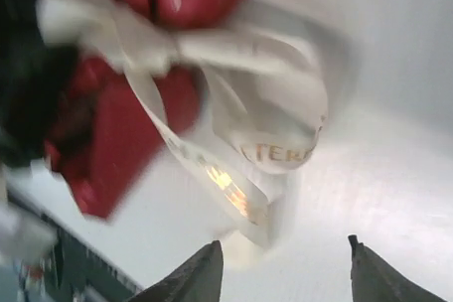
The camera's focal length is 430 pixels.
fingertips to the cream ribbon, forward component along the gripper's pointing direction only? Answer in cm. 10.5cm
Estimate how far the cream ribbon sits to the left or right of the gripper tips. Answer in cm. 1.5cm to the left
